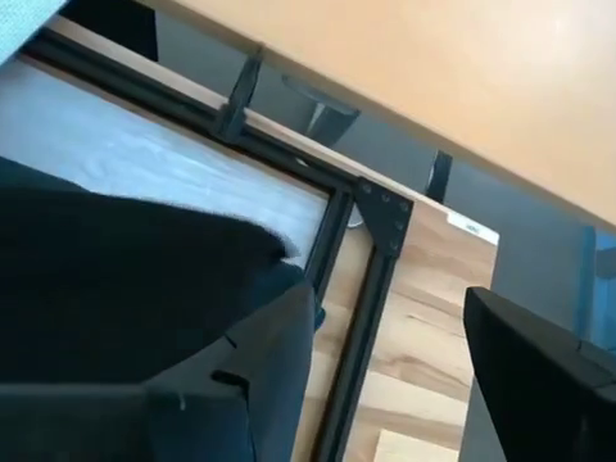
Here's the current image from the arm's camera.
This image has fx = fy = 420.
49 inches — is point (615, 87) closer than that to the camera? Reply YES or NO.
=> YES
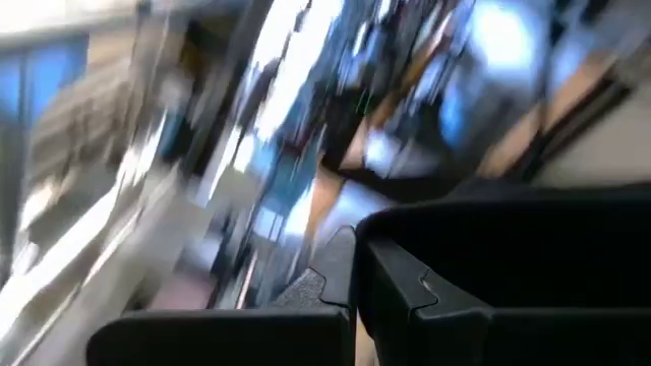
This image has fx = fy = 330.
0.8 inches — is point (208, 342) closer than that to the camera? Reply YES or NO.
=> NO
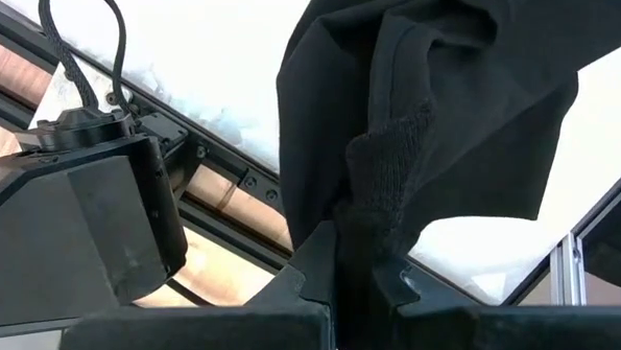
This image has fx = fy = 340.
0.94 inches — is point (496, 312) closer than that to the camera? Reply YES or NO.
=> NO
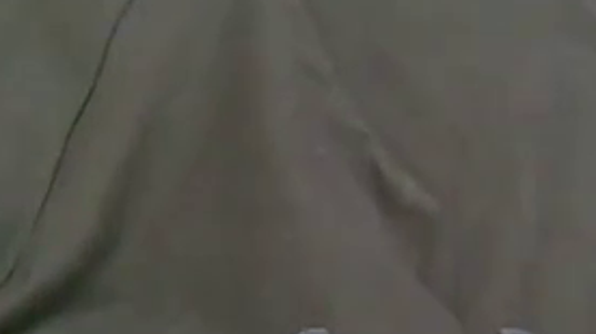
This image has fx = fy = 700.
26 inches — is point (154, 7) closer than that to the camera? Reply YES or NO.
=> YES
